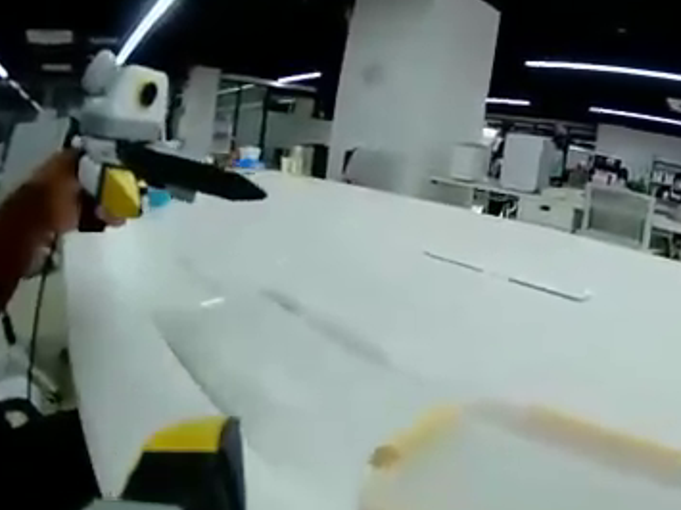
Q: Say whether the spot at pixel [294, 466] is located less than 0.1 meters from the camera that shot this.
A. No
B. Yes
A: A
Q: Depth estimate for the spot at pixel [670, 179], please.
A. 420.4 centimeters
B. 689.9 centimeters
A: A
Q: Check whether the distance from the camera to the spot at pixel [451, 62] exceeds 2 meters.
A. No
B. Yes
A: B
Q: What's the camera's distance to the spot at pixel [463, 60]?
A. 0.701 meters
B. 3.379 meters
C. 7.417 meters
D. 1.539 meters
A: B
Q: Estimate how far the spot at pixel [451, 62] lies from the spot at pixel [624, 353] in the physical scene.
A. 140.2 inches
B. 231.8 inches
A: A
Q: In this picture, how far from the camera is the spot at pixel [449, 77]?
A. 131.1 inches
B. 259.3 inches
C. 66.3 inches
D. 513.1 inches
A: A
